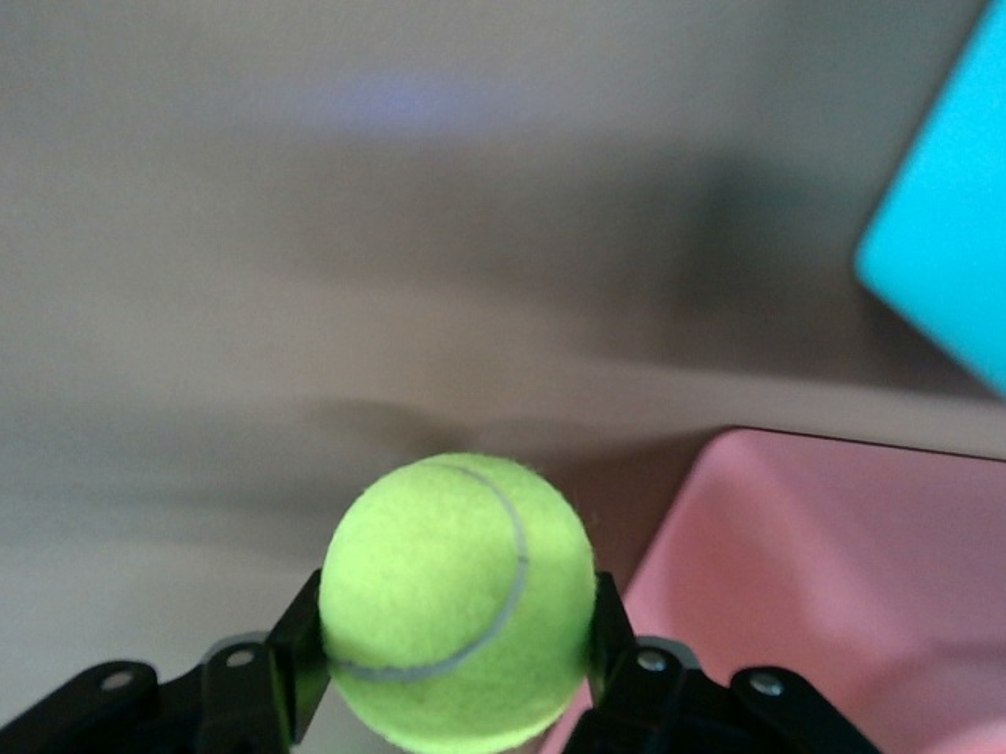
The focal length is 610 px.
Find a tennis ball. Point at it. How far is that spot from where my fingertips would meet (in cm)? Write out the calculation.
Where the fingertips would meet: at (466, 600), depth: about 16.4 cm
Tennis ball: at (456, 592), depth: about 12.4 cm
Forward = object depth - fingertip depth = 12.4 - 16.4 = -4.0 cm
Right of the fingertips: about 0.1 cm
Down from the fingertips: about -1.6 cm
Total distance = sqrt(forward^2 + right^2 + down^2) = sqrt((-4.0)^2 + 0.1^2 + (-1.6)^2) = 4.3 cm
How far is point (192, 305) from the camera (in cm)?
13.0
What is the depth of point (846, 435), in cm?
18.8
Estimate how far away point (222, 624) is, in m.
0.184
